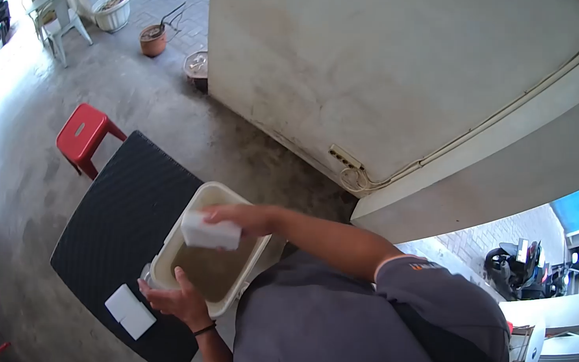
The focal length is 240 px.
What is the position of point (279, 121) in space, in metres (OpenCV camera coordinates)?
(-0.064, -0.373, 1.500)

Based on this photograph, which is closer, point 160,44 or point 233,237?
point 233,237

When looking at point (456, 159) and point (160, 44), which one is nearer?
point (456, 159)

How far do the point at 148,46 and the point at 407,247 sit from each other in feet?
8.88

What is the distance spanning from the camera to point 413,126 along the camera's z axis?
96.5 centimetres

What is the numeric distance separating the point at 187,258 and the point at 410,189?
97.6cm

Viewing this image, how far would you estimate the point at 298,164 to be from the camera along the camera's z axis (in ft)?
5.63

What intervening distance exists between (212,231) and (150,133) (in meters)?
1.47

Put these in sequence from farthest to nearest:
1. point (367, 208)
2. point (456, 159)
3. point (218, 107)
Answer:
point (218, 107), point (367, 208), point (456, 159)

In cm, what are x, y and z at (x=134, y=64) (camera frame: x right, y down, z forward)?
(-143.5, -106.9, 171.4)

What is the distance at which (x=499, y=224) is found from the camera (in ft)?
8.78

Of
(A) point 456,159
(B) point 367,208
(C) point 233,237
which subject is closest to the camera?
(C) point 233,237

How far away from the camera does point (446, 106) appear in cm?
77.9

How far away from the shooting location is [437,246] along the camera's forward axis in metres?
1.97

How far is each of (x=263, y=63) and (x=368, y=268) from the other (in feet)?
3.65

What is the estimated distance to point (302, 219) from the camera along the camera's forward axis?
0.40 m

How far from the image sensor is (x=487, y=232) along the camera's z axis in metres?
2.52

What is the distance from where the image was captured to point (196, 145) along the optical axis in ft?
5.10

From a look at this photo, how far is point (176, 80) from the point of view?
1.71 m

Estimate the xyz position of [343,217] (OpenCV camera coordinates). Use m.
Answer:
(0.368, 0.250, 1.621)

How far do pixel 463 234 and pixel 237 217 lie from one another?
116.25 inches

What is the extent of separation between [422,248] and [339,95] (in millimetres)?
1585

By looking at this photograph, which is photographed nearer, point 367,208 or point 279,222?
point 279,222
